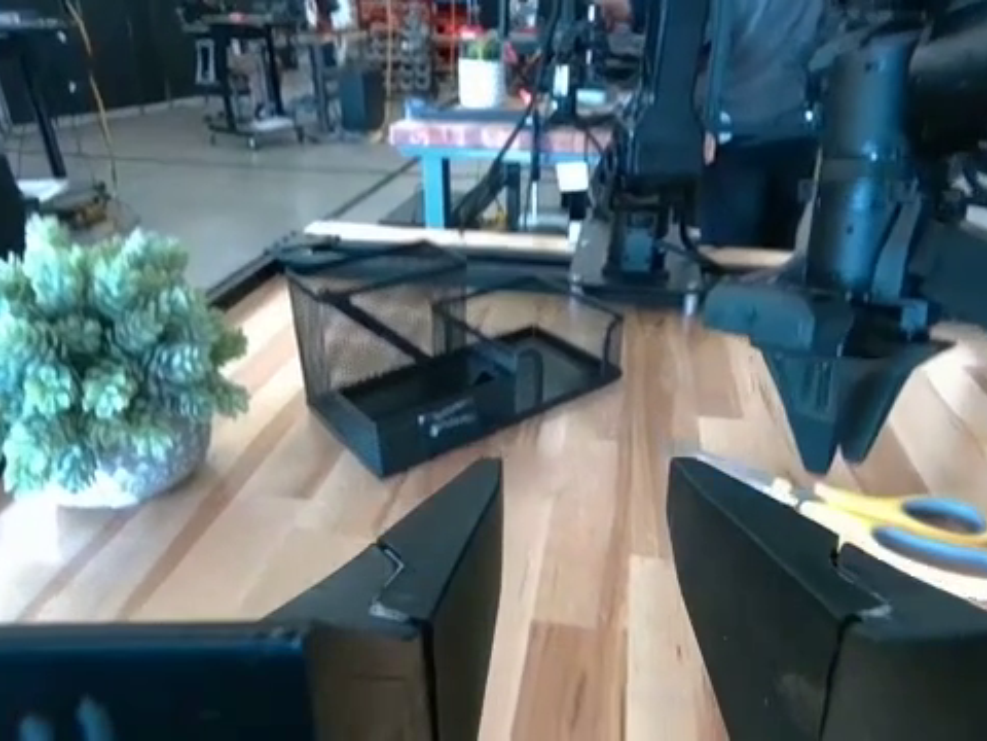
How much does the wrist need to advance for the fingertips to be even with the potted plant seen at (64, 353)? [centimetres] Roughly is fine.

18 centimetres

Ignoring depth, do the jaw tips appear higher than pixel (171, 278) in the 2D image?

No

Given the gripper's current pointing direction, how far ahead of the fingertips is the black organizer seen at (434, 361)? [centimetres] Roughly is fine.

34 centimetres

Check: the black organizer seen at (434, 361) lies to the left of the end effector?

Yes

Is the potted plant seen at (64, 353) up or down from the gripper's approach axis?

Down

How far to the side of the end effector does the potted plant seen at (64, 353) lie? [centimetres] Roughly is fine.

22 centimetres left

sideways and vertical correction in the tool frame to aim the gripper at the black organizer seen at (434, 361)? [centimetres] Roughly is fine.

8 centimetres left; 9 centimetres down

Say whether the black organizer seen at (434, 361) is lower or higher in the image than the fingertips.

Higher

